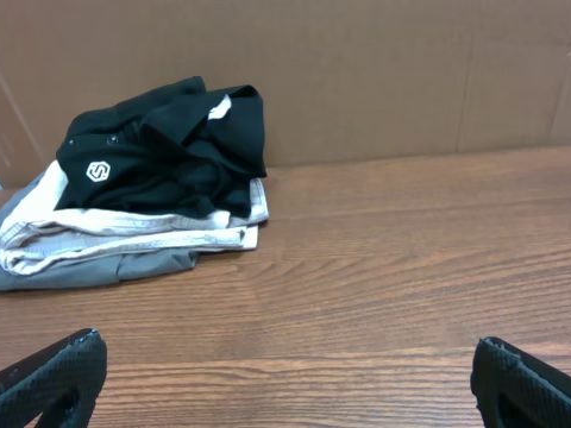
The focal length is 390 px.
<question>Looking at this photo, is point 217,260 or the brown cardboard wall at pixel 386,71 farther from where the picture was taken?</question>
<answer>brown cardboard wall at pixel 386,71</answer>
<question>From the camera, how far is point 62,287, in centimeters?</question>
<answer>39.6</answer>
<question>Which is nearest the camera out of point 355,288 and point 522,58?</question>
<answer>point 355,288</answer>
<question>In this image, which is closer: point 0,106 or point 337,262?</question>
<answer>point 337,262</answer>
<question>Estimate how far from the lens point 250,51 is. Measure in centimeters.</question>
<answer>53.6</answer>
